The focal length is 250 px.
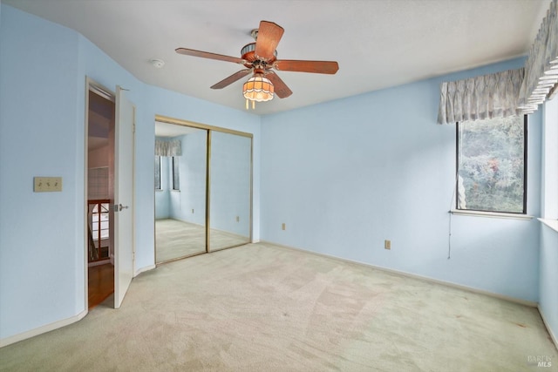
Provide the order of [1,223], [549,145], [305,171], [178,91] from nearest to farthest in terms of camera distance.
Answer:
[1,223] → [549,145] → [178,91] → [305,171]

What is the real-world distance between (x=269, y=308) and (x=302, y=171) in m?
2.44

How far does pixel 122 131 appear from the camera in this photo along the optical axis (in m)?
2.53

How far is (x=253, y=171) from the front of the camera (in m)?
4.87

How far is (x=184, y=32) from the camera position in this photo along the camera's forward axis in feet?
7.08

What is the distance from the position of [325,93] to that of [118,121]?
2.63m

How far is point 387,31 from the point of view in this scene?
6.94 ft

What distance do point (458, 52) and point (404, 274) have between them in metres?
2.58

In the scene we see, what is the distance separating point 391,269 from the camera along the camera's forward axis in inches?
133

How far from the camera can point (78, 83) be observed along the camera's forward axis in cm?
218

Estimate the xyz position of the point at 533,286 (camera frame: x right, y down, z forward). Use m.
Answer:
(2.53, 1.00, 2.51)

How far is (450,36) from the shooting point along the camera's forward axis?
7.12 feet

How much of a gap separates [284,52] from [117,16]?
1399 mm

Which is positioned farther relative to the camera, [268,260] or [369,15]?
[268,260]

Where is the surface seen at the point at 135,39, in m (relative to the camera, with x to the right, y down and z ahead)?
(-1.30, -1.33, 2.28)

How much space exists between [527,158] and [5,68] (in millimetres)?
4584

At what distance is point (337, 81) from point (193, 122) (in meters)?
2.22

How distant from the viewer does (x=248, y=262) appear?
376cm

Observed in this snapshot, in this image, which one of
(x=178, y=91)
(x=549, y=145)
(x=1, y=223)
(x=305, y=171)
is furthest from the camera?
(x=305, y=171)

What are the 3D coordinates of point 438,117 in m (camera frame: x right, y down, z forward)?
(1.85, -0.79, 2.91)

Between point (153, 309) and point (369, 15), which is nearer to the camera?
point (369, 15)

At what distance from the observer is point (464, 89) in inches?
107

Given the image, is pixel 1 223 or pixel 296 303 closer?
pixel 1 223
